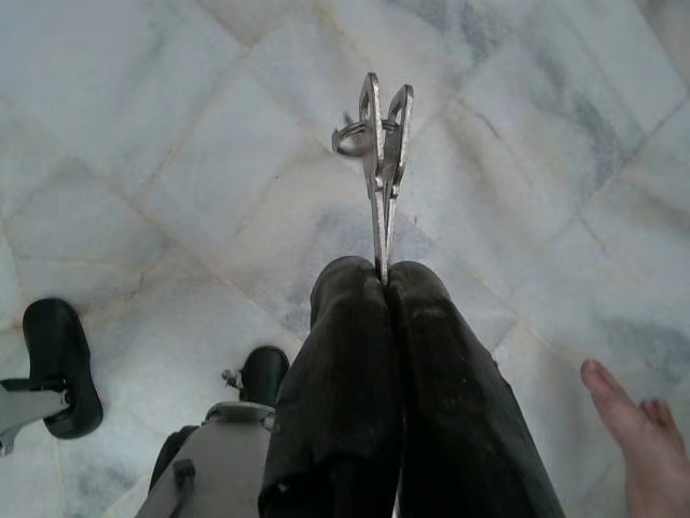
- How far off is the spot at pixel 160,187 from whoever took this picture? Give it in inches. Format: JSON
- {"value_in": 24.1}
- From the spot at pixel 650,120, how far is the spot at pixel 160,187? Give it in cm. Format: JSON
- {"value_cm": 79.2}
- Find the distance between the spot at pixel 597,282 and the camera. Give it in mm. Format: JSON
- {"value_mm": 699}
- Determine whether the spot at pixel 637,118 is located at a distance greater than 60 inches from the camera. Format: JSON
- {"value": false}
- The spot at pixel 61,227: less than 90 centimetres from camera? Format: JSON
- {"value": true}
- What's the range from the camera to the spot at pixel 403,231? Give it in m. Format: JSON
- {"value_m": 0.658}
